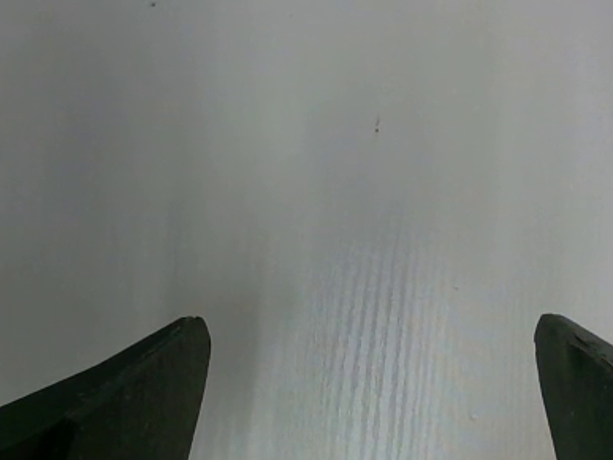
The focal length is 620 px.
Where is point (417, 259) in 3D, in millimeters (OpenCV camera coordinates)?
(41, 11, 228)

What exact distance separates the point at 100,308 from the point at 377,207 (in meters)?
0.10

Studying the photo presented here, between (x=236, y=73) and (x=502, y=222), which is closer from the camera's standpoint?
(x=236, y=73)

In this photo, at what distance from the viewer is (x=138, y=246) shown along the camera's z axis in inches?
7.91

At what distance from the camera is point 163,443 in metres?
0.12

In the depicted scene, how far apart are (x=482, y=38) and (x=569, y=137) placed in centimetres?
5.5

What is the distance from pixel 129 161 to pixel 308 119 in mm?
61

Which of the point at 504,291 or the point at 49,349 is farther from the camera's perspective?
the point at 504,291

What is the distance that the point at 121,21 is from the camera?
20.4cm

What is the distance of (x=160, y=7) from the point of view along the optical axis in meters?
0.21

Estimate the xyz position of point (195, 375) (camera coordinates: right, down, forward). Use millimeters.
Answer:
(-25, 33, 144)

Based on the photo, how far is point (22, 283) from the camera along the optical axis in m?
0.19

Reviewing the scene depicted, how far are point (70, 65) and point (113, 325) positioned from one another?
81mm

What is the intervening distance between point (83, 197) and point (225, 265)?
48 mm

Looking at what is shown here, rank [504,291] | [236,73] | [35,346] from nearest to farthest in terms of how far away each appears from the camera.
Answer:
[35,346]
[236,73]
[504,291]

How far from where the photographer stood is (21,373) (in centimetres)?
18.9

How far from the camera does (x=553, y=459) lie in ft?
0.79

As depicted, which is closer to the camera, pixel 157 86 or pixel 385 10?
pixel 157 86

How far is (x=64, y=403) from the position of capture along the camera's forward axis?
96mm

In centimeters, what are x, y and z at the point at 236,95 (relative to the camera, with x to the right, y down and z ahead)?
(-2.3, -4.5, 21.3)

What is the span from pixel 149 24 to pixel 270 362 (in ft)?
0.38

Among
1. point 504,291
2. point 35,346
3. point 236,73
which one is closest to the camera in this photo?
point 35,346

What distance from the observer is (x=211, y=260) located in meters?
0.21
